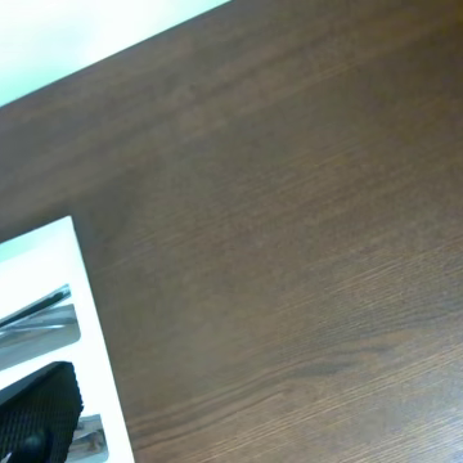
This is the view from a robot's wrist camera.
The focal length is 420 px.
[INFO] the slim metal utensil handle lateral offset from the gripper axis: left: 24.1 cm
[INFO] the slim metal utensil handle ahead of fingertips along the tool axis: 27.5 cm
